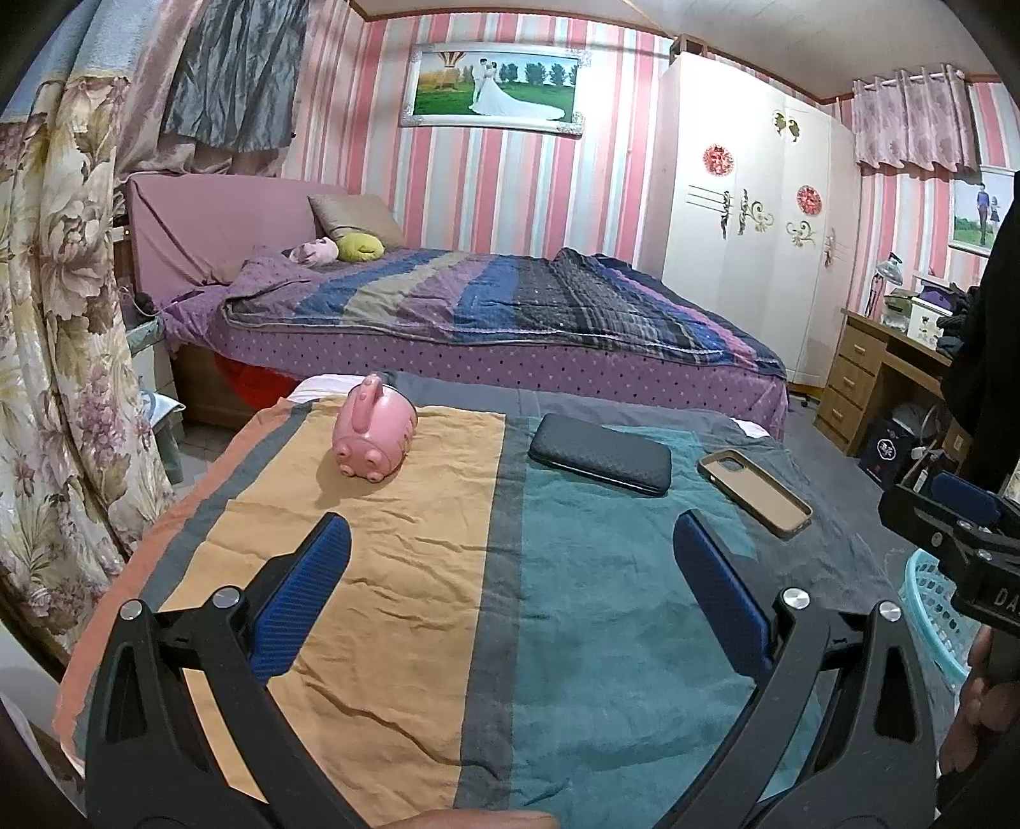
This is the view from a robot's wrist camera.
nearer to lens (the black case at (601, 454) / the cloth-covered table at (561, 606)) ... The cloth-covered table.
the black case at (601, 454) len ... 6 inches.
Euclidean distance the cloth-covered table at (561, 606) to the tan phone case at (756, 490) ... 11 inches.
